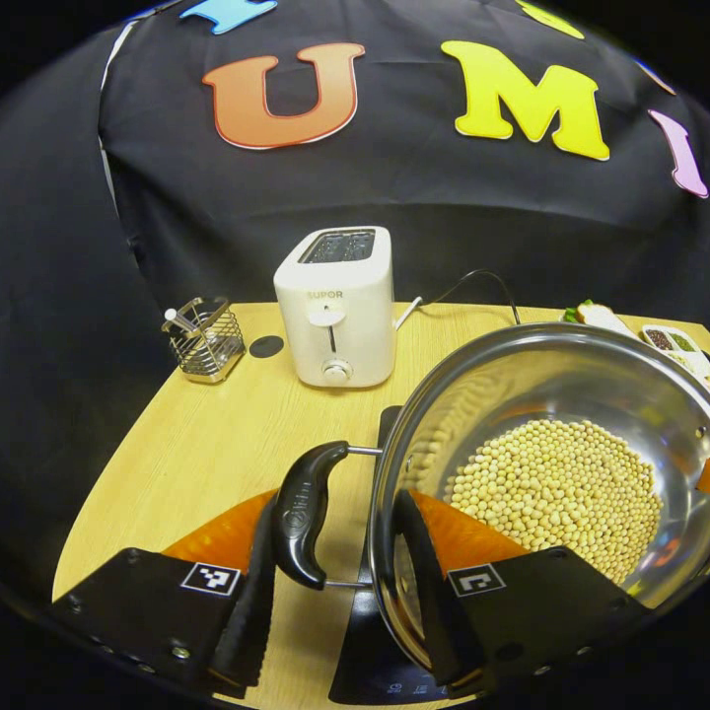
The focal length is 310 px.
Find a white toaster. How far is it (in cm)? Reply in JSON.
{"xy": [332, 277], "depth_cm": 27.5}
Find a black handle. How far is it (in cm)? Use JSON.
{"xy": [298, 521], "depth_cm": 10.3}
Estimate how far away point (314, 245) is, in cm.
36.1
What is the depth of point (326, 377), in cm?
34.4
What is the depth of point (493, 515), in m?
0.154
